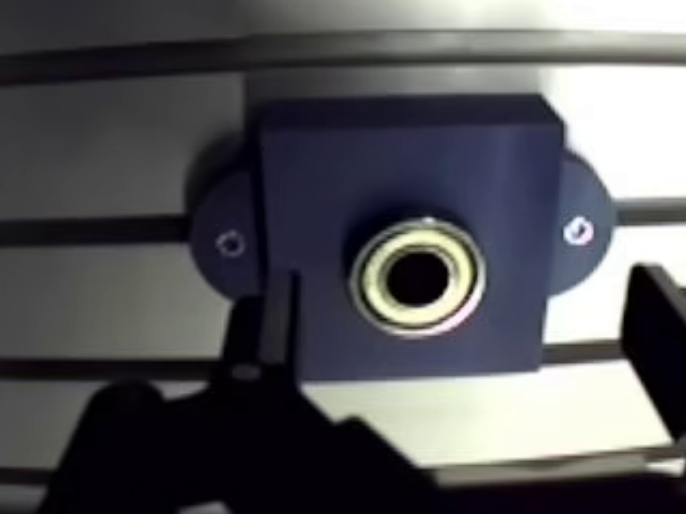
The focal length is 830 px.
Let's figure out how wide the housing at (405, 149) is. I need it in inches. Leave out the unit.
3.0
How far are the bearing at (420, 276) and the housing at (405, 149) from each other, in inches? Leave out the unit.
1.4
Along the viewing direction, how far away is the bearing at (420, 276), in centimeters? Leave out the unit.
21.1
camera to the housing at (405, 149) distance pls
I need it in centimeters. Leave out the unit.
19.7
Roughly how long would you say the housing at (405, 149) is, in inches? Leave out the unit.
4.6
